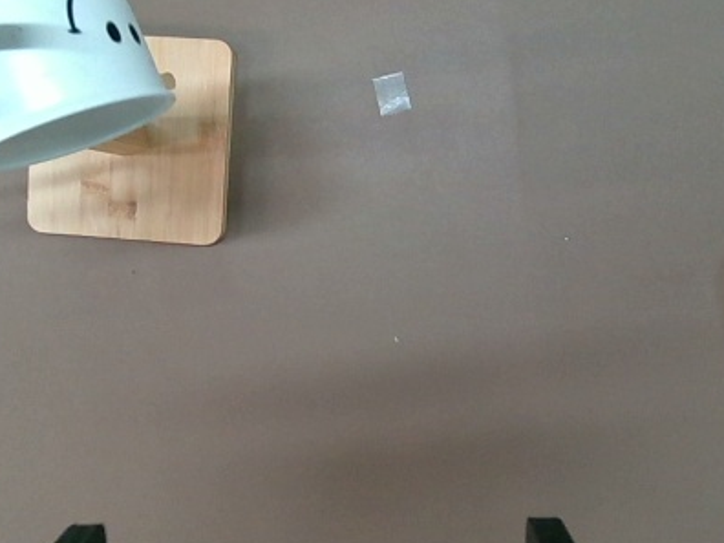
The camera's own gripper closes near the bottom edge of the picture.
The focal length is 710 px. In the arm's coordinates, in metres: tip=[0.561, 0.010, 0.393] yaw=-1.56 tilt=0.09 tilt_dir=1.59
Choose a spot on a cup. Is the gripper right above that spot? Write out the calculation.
Cup: pixel (31, 42)
Spot straight below the gripper: (397, 303)
Offset right in the picture ≈ -0.116 m
Offset up in the picture ≈ 0.137 m
Picture right, in the arm's axes = (cos(yaw), sin(yaw)) = (cos(-1.56), sin(-1.56)) = (0.011, -1.000)
Picture up, in the arm's axes = (-sin(yaw), cos(yaw)) = (1.000, 0.011)
Move = offset right × picture right + offset up × picture up = -0.116 × (0.011, -1.000) + 0.137 × (1.000, 0.011) = (0.136, 0.118) m
Target = tip + move = (0.561, 0.010) + (0.136, 0.118) = (0.697, 0.128) m
Distance to move = √(0.136² + 0.118²) = 0.180 m
Lined up (within 0.02 m)? 0.180 ≥ 0.02, so no
